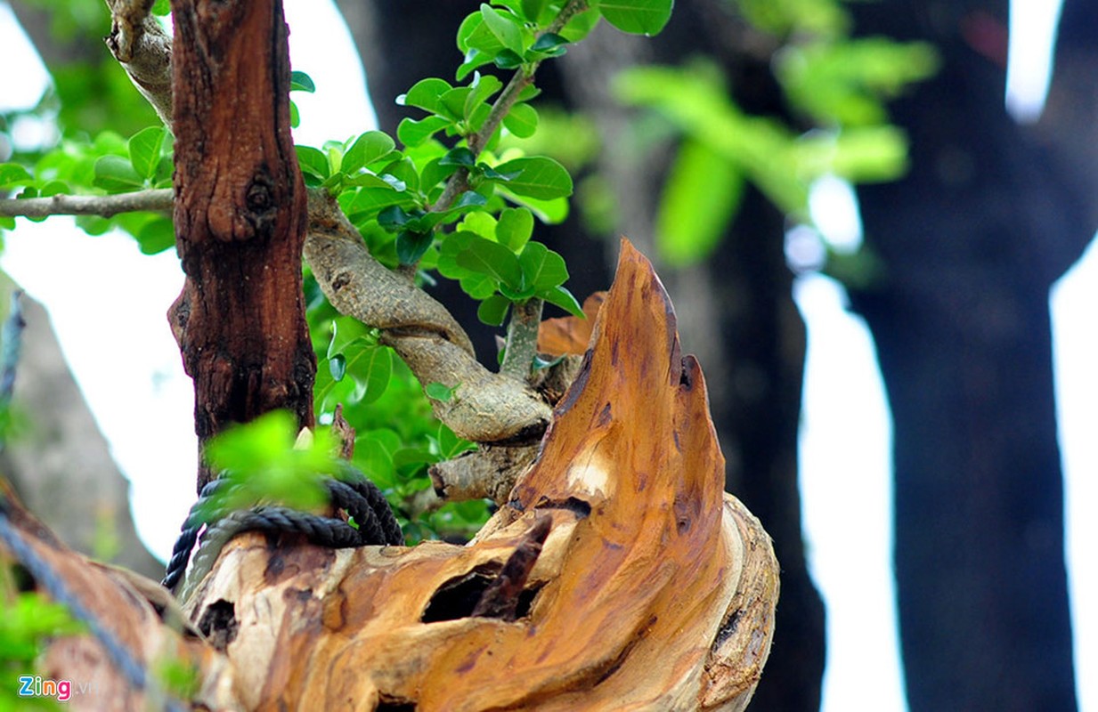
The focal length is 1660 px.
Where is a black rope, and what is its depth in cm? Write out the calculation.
Pixel: (283, 520)
Endpoints: (175, 540), (389, 507)
Apparent span = sqrt((389 - 175)**2 + (540 - 507)**2) = 217 px
Physical span ~ 9.4 cm
Distance from the camera = focal length * physical span / apparent span = 1660 * 9.4 / 217 = 71.9 cm
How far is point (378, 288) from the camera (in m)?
0.826
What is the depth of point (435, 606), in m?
0.720
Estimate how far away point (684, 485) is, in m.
0.764
